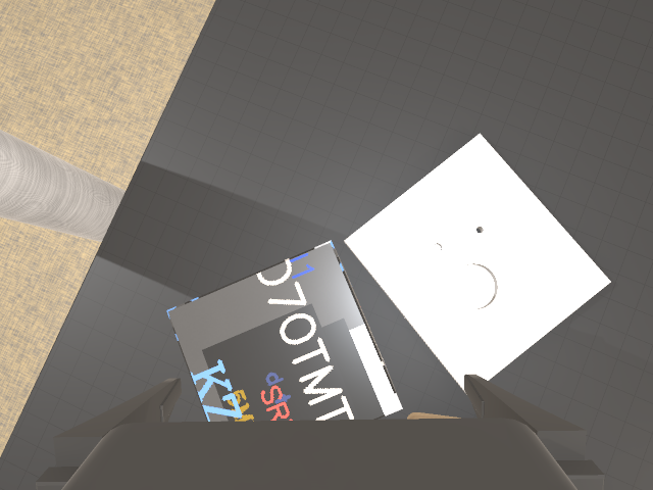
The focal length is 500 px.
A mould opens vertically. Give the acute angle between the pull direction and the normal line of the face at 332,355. 0 deg.
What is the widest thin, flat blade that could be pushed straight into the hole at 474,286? 3 centimeters.
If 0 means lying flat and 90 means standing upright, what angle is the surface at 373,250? 0 deg.
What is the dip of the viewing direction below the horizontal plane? 82 deg.
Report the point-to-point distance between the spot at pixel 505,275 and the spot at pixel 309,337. 21 centimeters.
